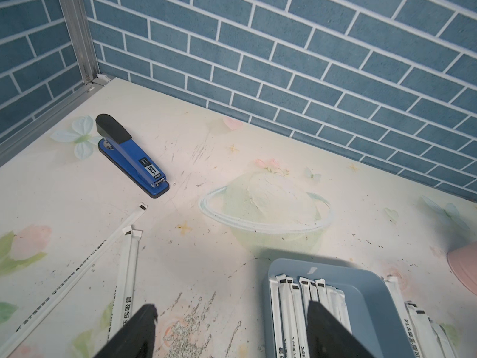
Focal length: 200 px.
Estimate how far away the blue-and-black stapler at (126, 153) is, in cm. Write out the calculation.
Real span ≈ 15.0 cm
Edge pixels: (96, 123), (164, 192)
Span in the image = √((164 - 96)² + (192 - 123)²) = 97 px
Depth = focal length · real span / span in the image = 200 · 15.0 / 97 = 30.9 cm
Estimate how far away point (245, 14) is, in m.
0.403
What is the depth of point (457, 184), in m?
0.582
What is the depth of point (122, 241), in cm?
27.8
